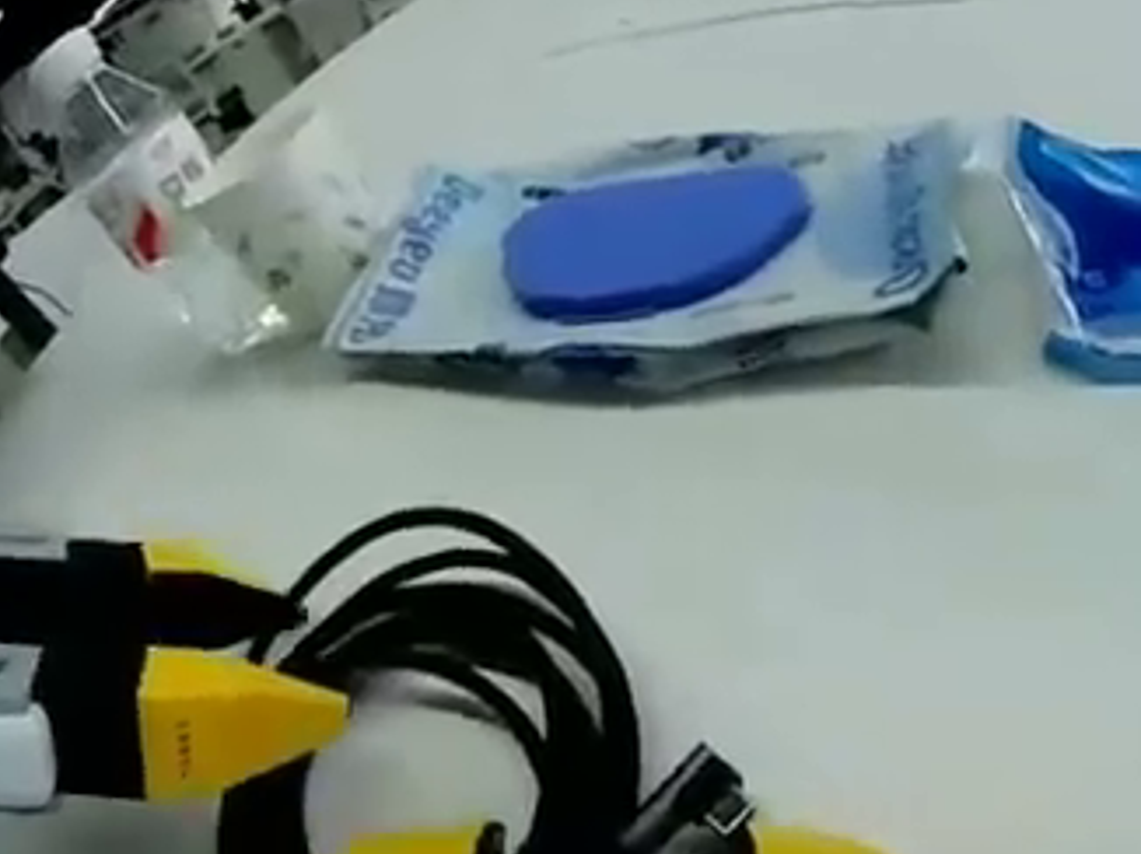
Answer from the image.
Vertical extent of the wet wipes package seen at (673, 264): 2.6 centimeters
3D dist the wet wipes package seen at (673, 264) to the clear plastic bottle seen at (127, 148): 23.2 centimeters
